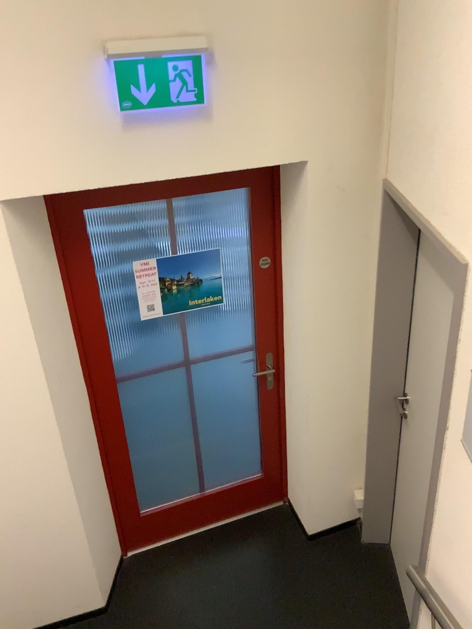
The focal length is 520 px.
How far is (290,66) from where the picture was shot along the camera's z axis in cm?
191

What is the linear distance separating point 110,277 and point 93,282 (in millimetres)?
83

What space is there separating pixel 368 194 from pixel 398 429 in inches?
46.0

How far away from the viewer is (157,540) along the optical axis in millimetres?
3008

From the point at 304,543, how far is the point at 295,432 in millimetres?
722

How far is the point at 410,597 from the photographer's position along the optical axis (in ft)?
6.70

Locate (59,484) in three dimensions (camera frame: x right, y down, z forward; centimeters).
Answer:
(-76, 76, 226)

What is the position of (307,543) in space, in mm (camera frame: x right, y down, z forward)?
(407, 1326, 2947)

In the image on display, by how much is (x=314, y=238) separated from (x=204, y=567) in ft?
6.18

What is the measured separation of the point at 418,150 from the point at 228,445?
200cm

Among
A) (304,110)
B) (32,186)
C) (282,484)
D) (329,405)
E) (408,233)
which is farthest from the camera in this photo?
(282,484)

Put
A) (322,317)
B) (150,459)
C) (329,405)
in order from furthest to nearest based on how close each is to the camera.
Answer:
(150,459), (329,405), (322,317)

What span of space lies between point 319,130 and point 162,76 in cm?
65

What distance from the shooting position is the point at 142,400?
2688 millimetres

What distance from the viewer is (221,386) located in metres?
2.83

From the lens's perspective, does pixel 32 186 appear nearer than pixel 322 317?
Yes

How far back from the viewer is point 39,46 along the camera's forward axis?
64.1 inches

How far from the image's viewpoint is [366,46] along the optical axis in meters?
1.99

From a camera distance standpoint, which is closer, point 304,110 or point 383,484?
point 304,110

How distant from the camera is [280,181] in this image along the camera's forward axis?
239 cm

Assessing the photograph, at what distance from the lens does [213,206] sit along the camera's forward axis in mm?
2422

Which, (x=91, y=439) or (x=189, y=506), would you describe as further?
(x=189, y=506)

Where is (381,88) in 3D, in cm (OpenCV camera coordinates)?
(57, -86, 206)
